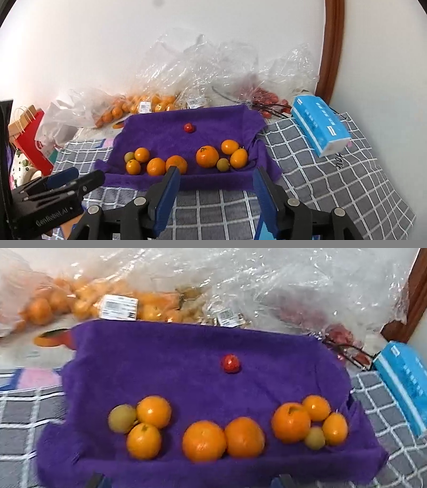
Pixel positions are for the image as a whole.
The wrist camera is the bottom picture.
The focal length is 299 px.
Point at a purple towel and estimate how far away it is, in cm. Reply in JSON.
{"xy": [177, 367], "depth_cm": 37.0}
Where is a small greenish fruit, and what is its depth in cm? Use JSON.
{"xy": [316, 437], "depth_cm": 30.8}
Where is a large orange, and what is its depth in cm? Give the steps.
Pixel: (291, 423)
Edges: (291, 402), (291, 443)
Apparent size = 443 - 402 = 41 px
Actual size ≈ 4.3 cm
Depth = focal length · actual size / apparent size = 299 · 4.3 / 41 = 31.4 cm
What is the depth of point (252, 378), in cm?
37.9
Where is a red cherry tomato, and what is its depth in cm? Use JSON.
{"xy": [230, 363], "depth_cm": 36.9}
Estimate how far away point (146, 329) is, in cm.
36.8
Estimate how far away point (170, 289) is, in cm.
41.8
